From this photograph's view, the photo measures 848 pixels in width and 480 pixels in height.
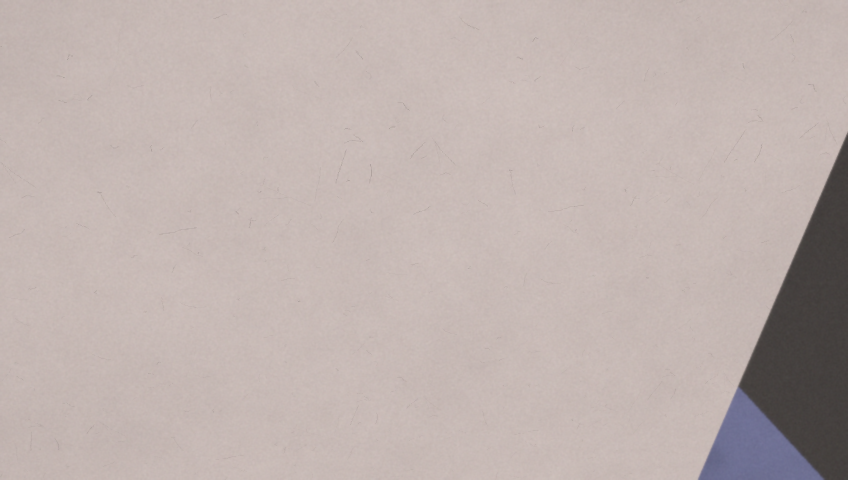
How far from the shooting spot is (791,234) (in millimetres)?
191

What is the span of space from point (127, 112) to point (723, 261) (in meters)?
0.13

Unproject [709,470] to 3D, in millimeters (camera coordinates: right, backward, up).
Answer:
(232, -689, -187)

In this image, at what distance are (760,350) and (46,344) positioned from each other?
1185 mm

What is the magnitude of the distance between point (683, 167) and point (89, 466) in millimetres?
164

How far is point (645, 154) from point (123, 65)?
3.94 inches

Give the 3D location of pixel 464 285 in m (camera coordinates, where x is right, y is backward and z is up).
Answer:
(0.009, -0.190, -0.010)

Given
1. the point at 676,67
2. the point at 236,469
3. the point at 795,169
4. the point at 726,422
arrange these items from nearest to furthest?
the point at 676,67, the point at 795,169, the point at 236,469, the point at 726,422

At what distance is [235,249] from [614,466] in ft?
0.45

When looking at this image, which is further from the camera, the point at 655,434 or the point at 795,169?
the point at 655,434

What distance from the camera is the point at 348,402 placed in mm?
214

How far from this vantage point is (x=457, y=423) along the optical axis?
0.739ft

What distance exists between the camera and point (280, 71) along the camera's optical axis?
0.488 feet

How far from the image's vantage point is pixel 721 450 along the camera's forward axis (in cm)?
70.4

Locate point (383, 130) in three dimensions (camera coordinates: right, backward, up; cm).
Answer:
(-0.8, -16.0, 2.1)

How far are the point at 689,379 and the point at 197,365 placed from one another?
126mm

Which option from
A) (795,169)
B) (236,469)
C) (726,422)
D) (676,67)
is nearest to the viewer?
(676,67)

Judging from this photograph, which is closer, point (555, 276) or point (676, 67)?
point (676, 67)

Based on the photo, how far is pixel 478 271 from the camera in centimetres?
18.8

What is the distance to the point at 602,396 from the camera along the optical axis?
224mm

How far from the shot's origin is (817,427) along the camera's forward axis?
115.5 centimetres

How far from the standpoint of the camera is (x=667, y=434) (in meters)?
0.24
